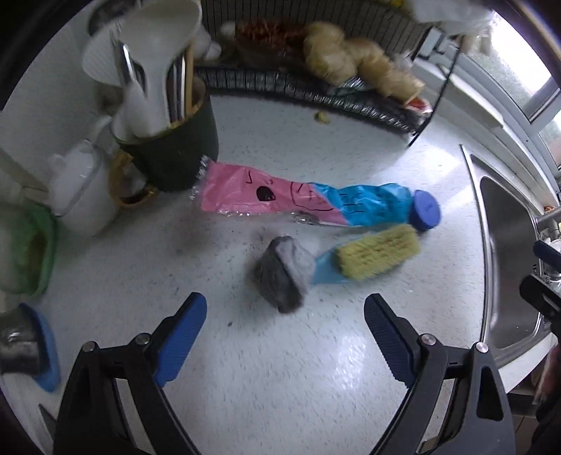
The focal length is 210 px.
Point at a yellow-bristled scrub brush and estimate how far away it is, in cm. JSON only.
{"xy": [372, 254], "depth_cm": 17.0}
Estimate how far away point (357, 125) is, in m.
0.248
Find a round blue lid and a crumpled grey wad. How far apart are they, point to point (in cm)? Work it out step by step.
Round blue lid: pixel (425, 214), depth ≈ 19.5 cm
Crumpled grey wad: pixel (284, 275), depth ≈ 14.7 cm
Difference across the image ≈ 16.1 cm
Depth difference = 19.5 − 14.7 = 4.8 cm
Straight-line distance = √(difference across the image² + depth difference²) = √(16.1² + 4.8²) = 16.8 cm
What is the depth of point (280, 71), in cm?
19.2
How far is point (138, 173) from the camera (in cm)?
17.1
